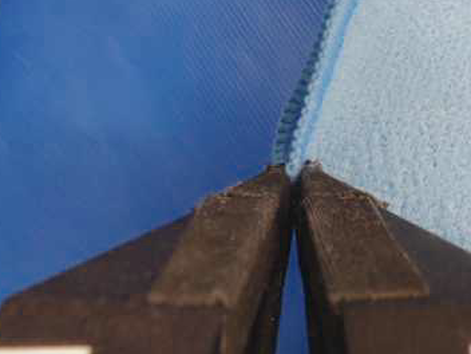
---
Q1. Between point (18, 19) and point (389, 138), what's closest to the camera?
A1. point (389, 138)

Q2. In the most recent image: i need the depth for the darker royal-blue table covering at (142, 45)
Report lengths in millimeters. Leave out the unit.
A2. 206

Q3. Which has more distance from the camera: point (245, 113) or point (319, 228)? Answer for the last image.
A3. point (245, 113)

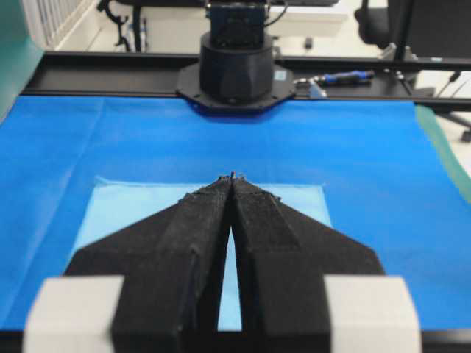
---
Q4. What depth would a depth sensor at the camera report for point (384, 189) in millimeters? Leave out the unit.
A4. 581

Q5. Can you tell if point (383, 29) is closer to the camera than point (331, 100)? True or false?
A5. False.

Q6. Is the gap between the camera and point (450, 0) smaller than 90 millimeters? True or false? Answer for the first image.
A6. False.

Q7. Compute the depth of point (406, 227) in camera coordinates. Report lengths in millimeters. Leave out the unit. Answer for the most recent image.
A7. 109

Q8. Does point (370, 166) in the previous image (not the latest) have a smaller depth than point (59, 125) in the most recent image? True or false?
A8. True.

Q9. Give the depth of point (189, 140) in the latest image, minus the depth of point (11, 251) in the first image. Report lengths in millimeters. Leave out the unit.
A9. 473

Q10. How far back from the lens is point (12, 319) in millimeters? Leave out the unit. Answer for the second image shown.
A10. 88

